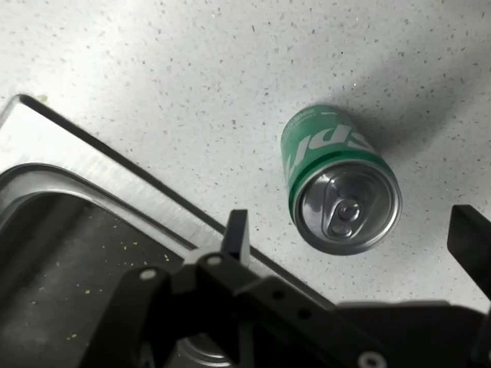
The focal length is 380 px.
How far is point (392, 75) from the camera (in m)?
0.262
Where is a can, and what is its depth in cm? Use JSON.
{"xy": [344, 200], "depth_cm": 19.0}
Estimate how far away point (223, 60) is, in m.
0.253
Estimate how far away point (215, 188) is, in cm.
29.2
